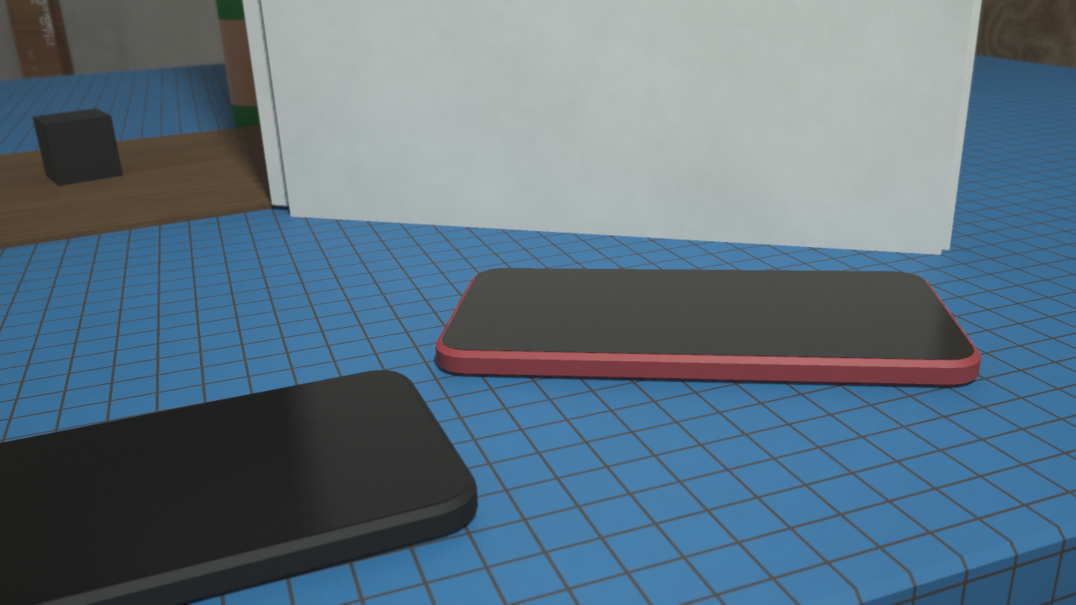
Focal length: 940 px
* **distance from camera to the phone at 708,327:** 28.5 centimeters.
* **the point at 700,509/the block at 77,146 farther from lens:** The block at 77,146.
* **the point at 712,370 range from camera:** 26.6 centimeters.
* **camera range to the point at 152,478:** 21.5 centimeters.
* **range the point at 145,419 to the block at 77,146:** 32.5 centimeters.
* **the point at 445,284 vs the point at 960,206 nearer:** The point at 445,284.
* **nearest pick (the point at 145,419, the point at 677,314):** The point at 145,419.
